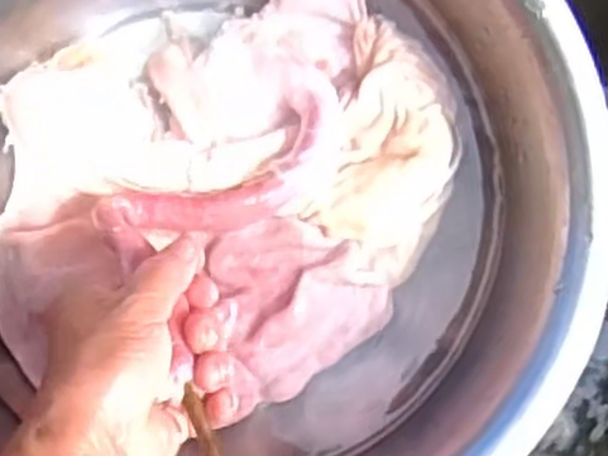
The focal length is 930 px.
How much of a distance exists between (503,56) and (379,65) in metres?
0.060

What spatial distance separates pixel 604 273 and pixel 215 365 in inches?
7.27

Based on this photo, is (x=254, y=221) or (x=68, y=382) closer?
(x=68, y=382)

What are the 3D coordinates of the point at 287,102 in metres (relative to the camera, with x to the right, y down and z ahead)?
(-0.008, -0.064, 0.475)

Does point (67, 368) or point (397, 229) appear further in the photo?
point (397, 229)

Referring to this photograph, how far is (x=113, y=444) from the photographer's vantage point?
34.9cm

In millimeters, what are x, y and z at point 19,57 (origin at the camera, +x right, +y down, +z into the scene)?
(-145, -87, 464)

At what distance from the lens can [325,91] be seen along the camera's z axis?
0.469m

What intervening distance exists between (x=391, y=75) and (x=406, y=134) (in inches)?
1.22

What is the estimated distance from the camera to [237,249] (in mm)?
474

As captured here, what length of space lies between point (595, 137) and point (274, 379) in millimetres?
194

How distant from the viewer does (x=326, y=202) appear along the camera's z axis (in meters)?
0.471

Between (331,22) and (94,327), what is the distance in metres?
0.215

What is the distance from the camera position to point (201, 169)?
18.18 inches

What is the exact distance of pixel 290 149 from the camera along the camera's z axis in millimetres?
470

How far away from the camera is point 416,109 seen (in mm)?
479

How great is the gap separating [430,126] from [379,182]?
3.9 centimetres

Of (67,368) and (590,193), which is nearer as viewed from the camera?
(67,368)

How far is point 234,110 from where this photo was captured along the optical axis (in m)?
0.470

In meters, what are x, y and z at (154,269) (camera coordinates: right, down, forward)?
(-0.064, 0.018, 0.395)

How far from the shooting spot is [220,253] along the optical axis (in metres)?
0.470
